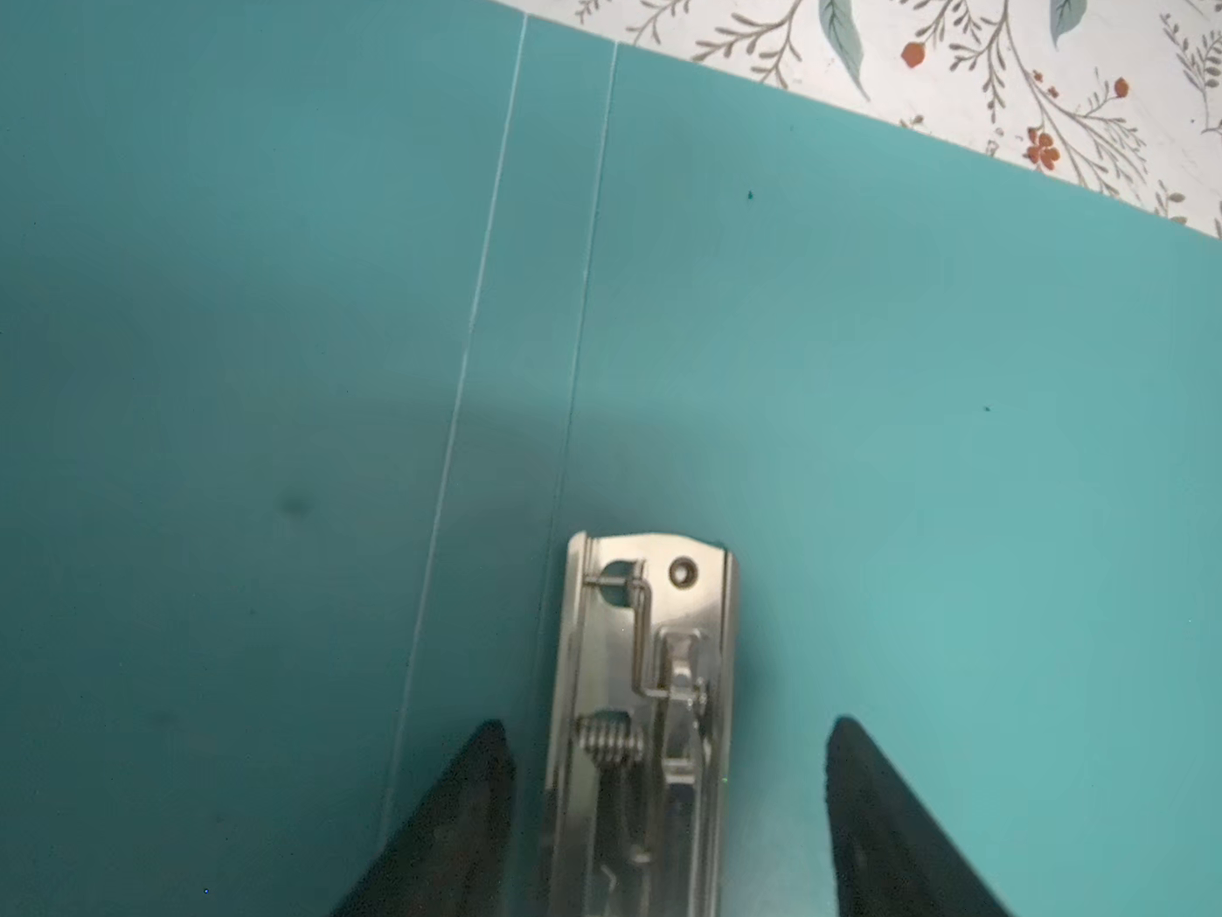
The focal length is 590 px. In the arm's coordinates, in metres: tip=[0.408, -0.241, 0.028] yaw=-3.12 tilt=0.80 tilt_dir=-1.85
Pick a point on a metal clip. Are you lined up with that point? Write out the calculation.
Metal clip: at (643, 685)
Spot straight below the gripper: (649, 750)
Gap right in the image ~ -0.002 m
Gap up in the image ~ 0.009 m
Image right, in the arm's axes = (cos(yaw), sin(yaw)) = (cos(-3.12), sin(-3.12)) = (-1.000, -0.022)
Image up, in the arm's axes = (-sin(yaw), cos(yaw)) = (0.022, -1.000)
Move = gap right * image right + gap up * image up = -0.002 * (-1.000, -0.022) + 0.009 * (0.022, -1.000) = (0.002, -0.009) m
New position = tip + move = (0.408, -0.241) + (0.002, -0.009) = (0.410, -0.250) m
Distance to move = sqrt(0.002**2 + (-0.009)**2) = 0.009 m
Lined up (within 0.02 m)? 0.009 < 0.02, so yes
